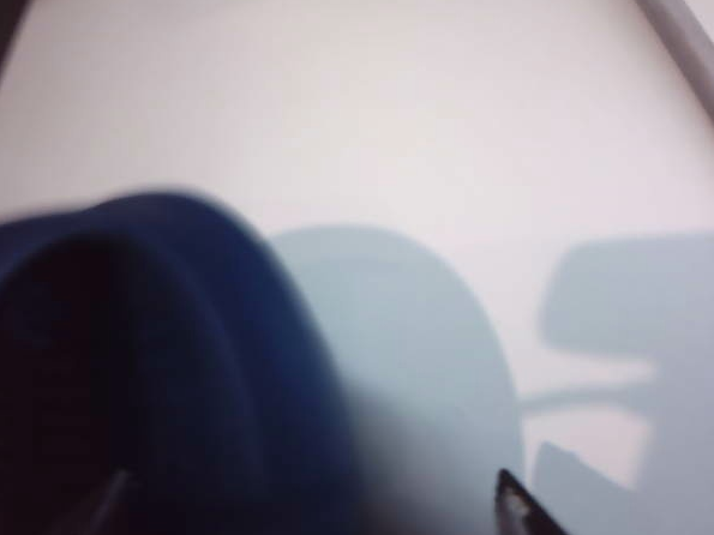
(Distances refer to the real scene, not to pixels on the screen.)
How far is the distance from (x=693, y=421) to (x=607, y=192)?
0.171 feet

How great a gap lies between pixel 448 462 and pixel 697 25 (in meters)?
0.116

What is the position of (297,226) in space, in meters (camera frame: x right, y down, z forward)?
(-0.022, -0.015, 0.197)

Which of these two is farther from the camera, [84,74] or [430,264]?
[84,74]

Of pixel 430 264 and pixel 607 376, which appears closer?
pixel 607 376

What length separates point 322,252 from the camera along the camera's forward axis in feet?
0.605

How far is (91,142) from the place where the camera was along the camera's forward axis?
0.372 m

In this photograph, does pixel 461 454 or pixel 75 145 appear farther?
pixel 75 145

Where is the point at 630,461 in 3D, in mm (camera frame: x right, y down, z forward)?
(54, 38, 107)

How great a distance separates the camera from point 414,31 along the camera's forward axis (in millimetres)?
185

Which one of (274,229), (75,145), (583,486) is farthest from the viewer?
(75,145)

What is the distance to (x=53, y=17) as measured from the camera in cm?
55.8

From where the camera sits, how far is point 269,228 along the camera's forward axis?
0.208m

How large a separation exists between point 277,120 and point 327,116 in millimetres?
31

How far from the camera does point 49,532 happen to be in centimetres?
7.8

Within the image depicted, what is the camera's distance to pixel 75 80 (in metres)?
0.442

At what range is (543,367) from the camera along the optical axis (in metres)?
0.124

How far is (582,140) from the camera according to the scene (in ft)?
0.437

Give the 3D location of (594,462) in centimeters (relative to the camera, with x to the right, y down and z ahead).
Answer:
(4.9, 4.0, 11.1)

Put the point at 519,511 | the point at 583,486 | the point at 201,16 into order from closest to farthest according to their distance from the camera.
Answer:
the point at 519,511 → the point at 583,486 → the point at 201,16

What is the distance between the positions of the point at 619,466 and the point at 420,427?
0.048 metres

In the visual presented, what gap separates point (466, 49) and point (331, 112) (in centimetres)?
5.6

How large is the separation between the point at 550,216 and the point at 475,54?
0.201 feet
